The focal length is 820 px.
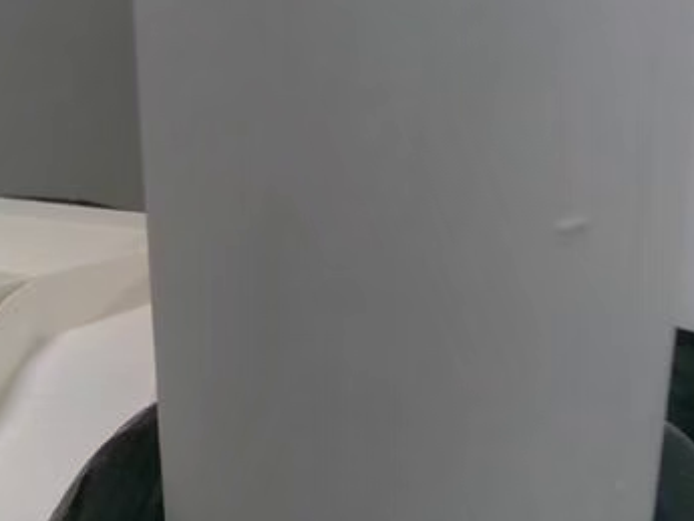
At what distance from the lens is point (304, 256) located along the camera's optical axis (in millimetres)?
53

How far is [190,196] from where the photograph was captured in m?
0.056

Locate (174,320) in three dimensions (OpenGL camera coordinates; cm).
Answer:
(-1.2, -0.4, -5.7)

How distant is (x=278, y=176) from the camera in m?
0.054

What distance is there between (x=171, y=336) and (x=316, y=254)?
0.013 metres

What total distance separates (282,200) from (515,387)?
2.0 centimetres

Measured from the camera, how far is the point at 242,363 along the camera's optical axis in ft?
0.177

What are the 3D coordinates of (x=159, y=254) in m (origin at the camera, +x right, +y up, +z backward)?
(-0.014, 0.000, -0.058)

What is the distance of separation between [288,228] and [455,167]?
11mm

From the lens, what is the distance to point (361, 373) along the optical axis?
0.172ft

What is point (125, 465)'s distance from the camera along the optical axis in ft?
0.221

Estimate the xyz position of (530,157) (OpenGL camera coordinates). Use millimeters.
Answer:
(12, 6, -54)

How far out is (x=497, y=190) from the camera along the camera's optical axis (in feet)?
0.175

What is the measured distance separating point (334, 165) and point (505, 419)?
20mm

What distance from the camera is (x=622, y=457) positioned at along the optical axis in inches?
2.21

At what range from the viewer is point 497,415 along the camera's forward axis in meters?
0.053
